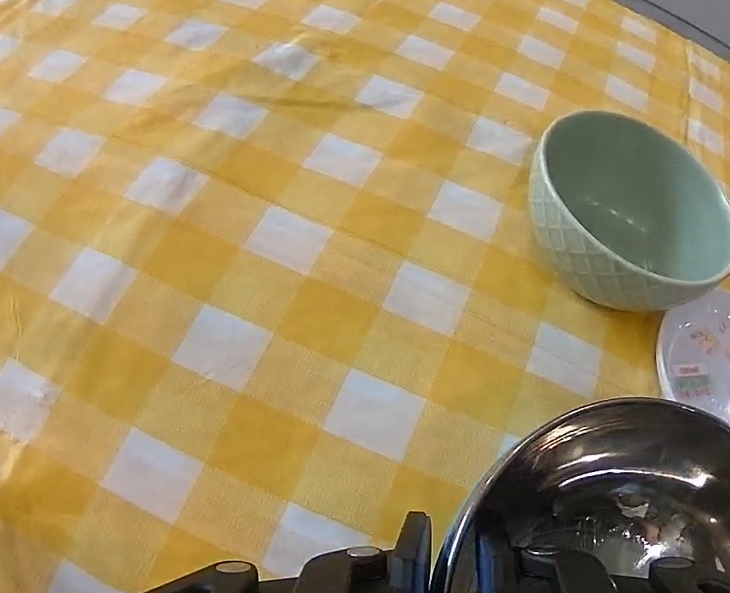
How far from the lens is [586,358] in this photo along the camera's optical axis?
9.26 inches

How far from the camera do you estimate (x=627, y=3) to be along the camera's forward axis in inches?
51.21

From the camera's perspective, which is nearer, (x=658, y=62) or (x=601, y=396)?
(x=601, y=396)

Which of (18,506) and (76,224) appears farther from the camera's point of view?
(76,224)

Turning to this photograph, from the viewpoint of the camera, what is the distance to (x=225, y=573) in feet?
0.295

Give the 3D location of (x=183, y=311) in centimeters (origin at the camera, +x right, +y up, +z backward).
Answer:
(-7.0, -0.4, -22.3)

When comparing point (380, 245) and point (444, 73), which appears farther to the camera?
point (444, 73)

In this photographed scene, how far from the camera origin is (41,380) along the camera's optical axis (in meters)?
0.201

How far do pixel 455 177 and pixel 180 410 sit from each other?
16.3cm

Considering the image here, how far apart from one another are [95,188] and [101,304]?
6.2cm

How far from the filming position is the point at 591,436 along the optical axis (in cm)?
15.4

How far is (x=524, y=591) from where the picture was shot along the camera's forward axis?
91 millimetres

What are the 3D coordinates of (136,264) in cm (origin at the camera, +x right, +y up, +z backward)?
(-9.3, 1.5, -23.2)

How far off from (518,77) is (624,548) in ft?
0.898

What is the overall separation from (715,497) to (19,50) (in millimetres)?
414

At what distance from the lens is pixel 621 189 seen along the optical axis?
261 mm

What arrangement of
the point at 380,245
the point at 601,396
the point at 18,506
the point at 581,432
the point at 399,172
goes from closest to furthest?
the point at 581,432, the point at 18,506, the point at 601,396, the point at 380,245, the point at 399,172

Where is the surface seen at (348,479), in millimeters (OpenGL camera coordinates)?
(-6, -62, -197)

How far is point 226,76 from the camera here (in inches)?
11.77

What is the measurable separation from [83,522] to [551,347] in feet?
0.625

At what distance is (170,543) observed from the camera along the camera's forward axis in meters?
0.178

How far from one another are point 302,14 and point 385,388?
0.247 meters

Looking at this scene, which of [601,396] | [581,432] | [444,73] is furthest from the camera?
[444,73]
